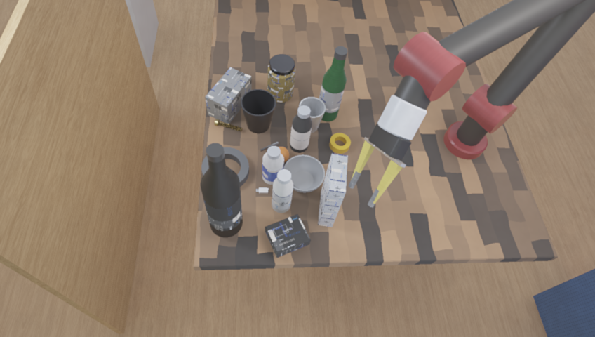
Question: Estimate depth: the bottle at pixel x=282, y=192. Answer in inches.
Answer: I'd estimate 34.8 inches.

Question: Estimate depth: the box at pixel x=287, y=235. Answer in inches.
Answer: I'd estimate 35.8 inches.

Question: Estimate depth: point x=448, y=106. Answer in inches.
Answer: I'd estimate 47.2 inches.

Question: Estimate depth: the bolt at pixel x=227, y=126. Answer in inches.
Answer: I'd estimate 42.4 inches.

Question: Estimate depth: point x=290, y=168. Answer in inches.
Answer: I'd estimate 40.0 inches.

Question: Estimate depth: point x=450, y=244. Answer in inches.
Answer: I'd estimate 37.9 inches.

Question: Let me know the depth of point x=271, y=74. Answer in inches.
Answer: Maybe 41.9 inches.

